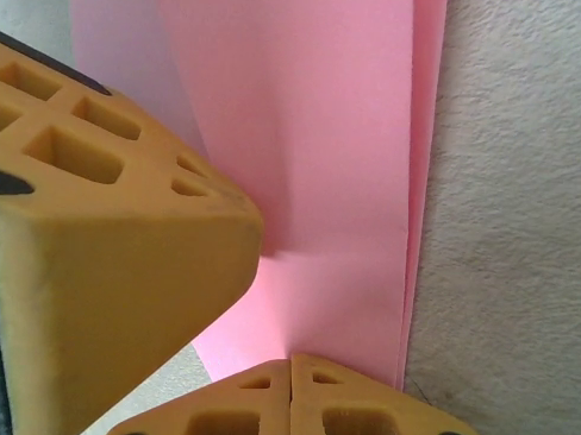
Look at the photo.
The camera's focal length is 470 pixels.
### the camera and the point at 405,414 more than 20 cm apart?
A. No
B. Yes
A.

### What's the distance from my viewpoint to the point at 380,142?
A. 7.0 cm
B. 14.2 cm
A.

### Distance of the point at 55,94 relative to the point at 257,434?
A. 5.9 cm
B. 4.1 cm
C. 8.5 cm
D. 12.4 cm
A.

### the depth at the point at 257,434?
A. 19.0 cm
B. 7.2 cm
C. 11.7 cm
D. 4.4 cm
B.

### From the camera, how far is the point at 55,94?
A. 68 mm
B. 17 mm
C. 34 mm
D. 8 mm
A.

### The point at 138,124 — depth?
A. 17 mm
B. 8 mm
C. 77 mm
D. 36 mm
C.

